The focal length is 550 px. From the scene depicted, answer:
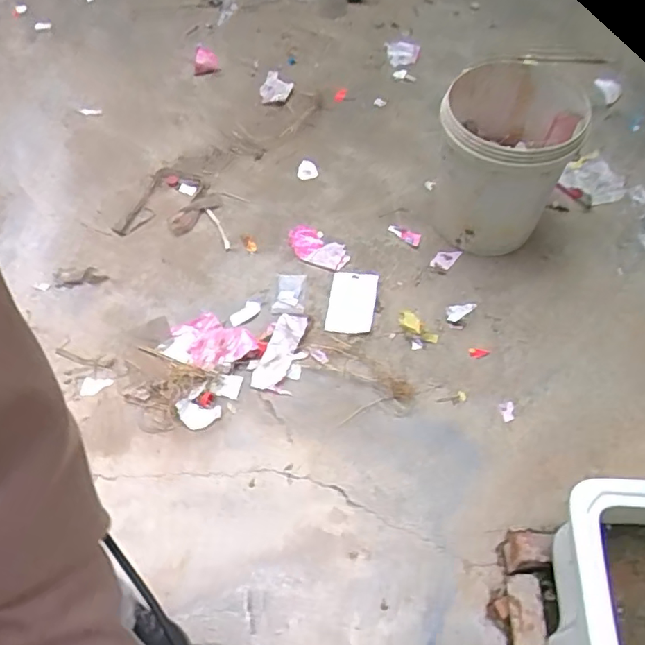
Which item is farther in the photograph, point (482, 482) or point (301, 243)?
point (301, 243)

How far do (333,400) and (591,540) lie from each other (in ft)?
1.936

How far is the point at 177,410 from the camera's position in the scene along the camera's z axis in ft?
4.030

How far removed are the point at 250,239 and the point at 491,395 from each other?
0.766 m

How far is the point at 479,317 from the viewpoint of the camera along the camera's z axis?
1369 mm

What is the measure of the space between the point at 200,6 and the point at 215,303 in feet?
4.813

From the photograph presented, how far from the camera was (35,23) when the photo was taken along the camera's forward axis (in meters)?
2.232

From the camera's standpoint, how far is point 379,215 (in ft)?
5.166

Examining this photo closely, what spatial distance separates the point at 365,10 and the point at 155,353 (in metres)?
1.789

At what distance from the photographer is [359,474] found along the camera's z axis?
115.7cm

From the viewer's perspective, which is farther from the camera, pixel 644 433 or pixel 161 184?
pixel 161 184

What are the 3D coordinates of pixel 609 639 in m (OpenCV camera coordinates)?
(0.389, 0.430, 0.748)

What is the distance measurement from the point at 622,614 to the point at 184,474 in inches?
33.03

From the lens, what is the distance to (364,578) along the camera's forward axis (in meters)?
1.048

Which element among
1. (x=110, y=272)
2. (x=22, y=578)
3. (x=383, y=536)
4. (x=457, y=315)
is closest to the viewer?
(x=22, y=578)

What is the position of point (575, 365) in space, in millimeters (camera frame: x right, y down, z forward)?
(590, 101, 1289)

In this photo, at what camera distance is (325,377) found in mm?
1285

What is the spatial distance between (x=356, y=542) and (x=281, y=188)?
1028mm

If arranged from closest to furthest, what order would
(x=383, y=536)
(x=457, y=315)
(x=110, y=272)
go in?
(x=383, y=536) < (x=457, y=315) < (x=110, y=272)

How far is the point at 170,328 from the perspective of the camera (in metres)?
1.390

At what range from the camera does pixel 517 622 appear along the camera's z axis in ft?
3.190

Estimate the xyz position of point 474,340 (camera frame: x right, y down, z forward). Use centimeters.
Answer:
(36.6, 4.4, 133.3)
